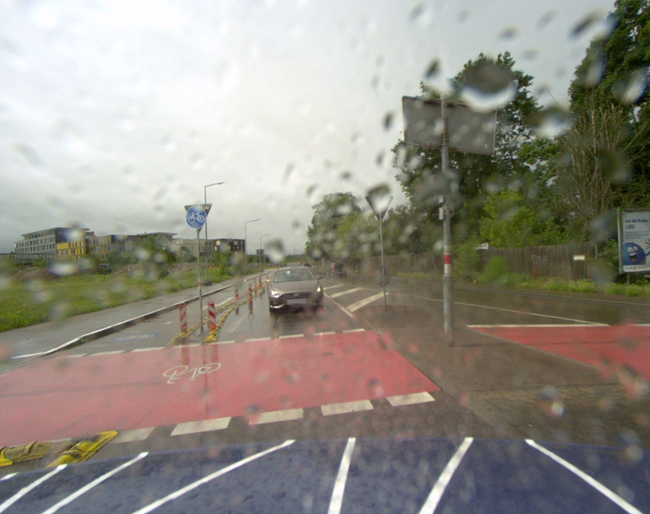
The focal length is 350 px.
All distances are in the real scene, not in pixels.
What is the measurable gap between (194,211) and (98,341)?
4.06m

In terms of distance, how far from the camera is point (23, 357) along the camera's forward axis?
7.77m

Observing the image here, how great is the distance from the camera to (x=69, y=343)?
8601 mm

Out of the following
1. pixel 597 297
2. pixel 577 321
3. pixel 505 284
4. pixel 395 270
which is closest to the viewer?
pixel 597 297

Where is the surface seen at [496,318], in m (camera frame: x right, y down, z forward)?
(4.71, 1.68, 9.05)

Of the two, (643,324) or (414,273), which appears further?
(414,273)

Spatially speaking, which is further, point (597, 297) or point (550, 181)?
point (550, 181)

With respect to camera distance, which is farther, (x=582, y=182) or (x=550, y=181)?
(x=550, y=181)

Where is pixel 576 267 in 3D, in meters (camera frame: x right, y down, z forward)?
(11.17, 0.46, 14.43)

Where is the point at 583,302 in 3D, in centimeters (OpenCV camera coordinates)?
(908, 160, 1135)

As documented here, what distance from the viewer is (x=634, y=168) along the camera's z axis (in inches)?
595

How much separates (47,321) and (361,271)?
3802 centimetres

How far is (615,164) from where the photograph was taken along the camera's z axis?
47.0 feet

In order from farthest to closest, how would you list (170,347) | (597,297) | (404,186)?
(404,186), (597,297), (170,347)

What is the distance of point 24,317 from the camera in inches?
451

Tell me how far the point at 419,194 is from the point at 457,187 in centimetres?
575

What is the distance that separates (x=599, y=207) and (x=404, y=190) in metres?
25.5

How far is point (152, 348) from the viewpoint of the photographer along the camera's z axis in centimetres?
804

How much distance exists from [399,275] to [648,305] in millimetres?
23450

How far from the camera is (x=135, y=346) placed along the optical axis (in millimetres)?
8304

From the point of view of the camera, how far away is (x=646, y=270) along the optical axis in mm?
13099

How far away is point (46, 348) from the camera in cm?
842

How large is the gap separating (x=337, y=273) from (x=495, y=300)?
65.0 feet
